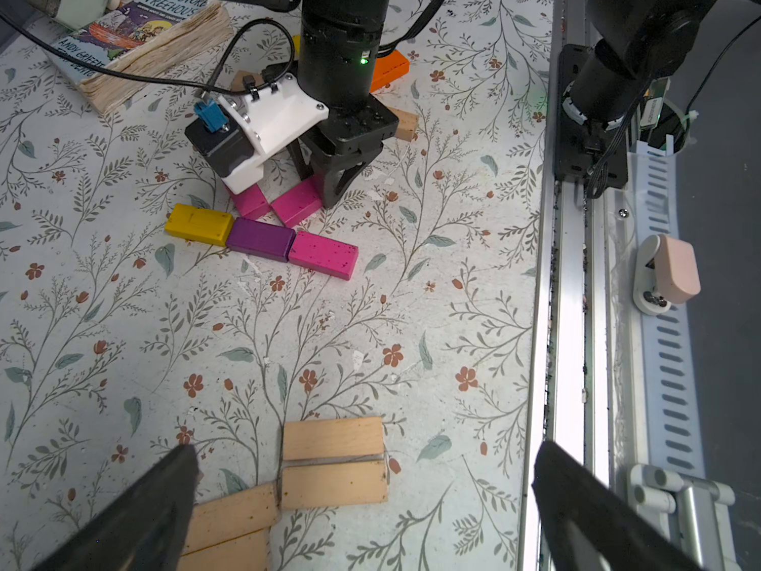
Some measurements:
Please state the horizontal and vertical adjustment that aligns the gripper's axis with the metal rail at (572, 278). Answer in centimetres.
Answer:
19.5 right / 6.5 down
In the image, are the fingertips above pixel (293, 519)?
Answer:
yes
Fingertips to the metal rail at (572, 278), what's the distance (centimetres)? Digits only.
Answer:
29.8
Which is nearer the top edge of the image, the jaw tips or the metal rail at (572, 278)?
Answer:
the metal rail at (572, 278)
